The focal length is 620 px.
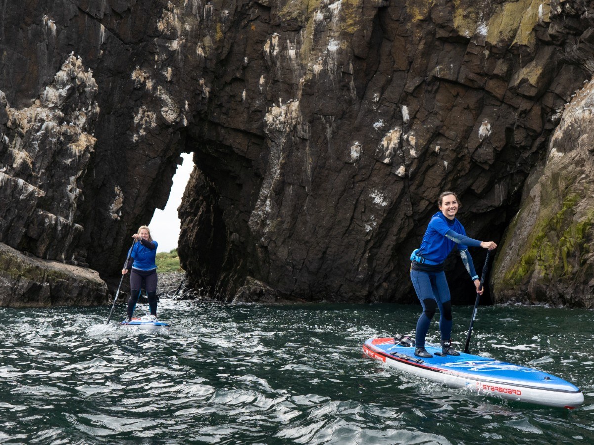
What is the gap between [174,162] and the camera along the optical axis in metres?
30.3

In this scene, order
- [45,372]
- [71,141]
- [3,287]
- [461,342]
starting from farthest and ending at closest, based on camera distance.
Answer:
[71,141] > [3,287] > [461,342] > [45,372]

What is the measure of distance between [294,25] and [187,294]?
19.5 meters

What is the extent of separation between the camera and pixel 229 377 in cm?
971

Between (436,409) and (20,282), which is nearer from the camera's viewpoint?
(436,409)

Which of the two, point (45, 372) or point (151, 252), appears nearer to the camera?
point (45, 372)

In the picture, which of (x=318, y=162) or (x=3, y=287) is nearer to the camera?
(x=3, y=287)

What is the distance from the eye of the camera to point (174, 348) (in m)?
12.5

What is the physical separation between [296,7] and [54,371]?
22.4 metres

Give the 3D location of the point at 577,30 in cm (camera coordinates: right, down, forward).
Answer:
(1101, -755, 2494)

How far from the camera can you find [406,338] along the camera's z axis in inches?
470

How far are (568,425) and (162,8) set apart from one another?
84.6ft

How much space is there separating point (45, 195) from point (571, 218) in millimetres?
20236

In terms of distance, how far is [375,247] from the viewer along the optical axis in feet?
93.1

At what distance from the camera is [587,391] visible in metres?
9.03

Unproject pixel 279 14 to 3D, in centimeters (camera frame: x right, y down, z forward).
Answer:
(-82, -958, 2838)

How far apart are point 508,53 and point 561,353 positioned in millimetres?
17267

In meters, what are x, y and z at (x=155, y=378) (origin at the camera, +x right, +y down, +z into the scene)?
(-2.22, 2.45, 9.58)

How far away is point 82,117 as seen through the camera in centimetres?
2617

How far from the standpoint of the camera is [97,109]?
26732 millimetres

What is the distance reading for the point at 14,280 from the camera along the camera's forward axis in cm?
2182

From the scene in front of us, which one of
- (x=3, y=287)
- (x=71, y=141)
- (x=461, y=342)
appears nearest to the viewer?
(x=461, y=342)

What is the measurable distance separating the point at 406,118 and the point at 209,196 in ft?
50.0
